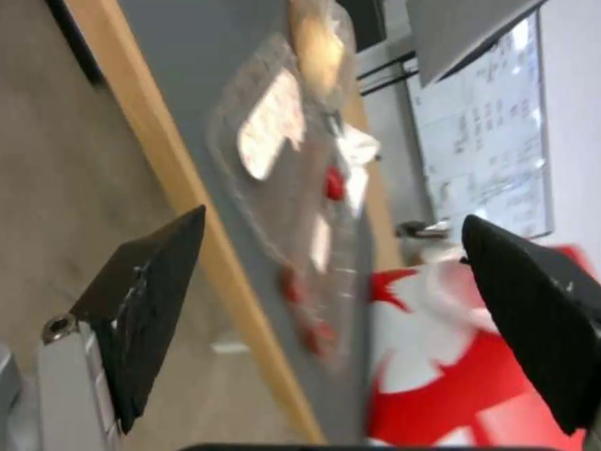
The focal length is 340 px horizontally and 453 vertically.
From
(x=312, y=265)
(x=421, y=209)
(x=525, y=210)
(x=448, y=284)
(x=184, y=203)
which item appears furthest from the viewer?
(x=421, y=209)

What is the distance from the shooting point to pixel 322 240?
0.385 metres

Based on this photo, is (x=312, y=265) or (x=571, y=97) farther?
(x=571, y=97)

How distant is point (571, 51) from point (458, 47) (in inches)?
56.00

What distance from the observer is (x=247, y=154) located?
0.264 meters

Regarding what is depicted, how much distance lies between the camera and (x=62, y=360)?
6.8 cm

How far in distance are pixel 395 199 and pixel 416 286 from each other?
342.5 cm

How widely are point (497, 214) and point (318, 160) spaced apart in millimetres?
3447

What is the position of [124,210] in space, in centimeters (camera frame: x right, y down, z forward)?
(-54.6, -3.5, 104.6)

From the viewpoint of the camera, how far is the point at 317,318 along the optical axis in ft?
1.047

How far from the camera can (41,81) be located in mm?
883

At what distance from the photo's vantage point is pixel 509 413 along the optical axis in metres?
0.347

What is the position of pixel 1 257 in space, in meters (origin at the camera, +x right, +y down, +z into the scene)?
(-0.645, 0.052, 0.729)

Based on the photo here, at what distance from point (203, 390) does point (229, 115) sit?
113.7 centimetres

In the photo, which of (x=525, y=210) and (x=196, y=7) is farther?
(x=525, y=210)

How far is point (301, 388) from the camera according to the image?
293 mm

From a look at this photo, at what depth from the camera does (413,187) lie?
3.707m

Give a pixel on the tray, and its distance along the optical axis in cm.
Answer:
[286,185], 32.9 cm
